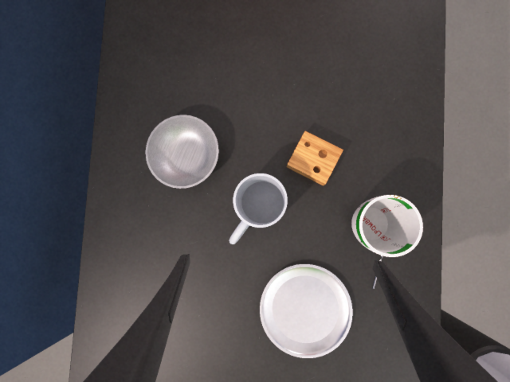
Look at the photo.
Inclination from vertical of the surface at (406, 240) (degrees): 3°
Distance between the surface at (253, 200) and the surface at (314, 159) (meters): 0.107 m
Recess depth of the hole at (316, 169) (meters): 0.021 m
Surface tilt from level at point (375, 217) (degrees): 0°
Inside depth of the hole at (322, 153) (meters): 0.009 m
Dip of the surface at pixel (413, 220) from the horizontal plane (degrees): 88°
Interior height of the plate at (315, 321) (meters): 0.007 m
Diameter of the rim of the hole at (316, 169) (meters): 0.010 m
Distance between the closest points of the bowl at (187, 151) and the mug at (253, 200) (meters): 0.048 m
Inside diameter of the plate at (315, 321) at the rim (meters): 0.125 m
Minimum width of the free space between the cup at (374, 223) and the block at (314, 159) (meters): 0.054 m
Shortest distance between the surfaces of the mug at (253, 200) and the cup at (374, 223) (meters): 0.089 m
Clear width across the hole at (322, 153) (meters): 0.012 m
